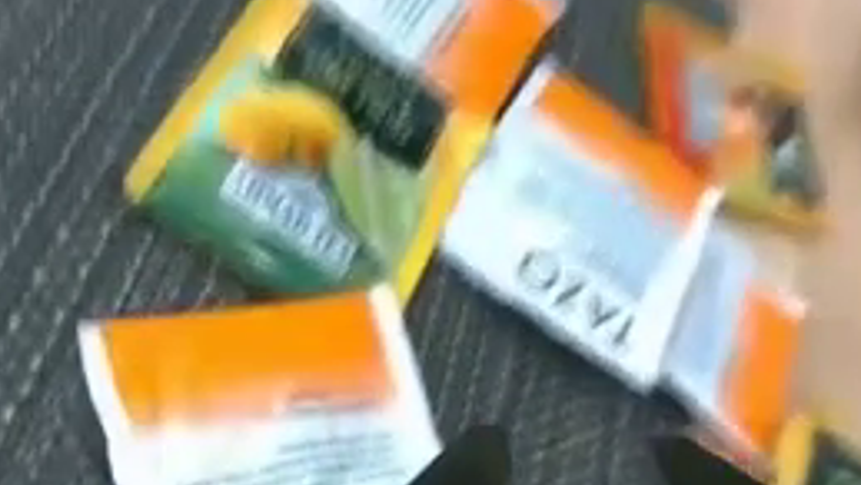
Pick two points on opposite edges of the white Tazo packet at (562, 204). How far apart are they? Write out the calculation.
Actual size ≈ 6.7 cm
Edges: (487, 155), (687, 286)
Size in pixels = √((687 − 487)² + (286 − 155)²) = 239 px
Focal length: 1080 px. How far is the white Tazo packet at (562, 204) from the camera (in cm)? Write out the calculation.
Depth = focal length × actual size ÷ size in pixels = 1080 × 6.7 ÷ 239 = 30.3 cm
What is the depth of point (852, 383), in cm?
33.4
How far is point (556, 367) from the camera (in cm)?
26.4
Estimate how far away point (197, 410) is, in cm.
20.1
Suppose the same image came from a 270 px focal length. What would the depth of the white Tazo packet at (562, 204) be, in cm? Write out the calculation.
Depth = focal length × actual size ÷ size in pixels = 270 × 6.7 ÷ 239 = 7.6 cm
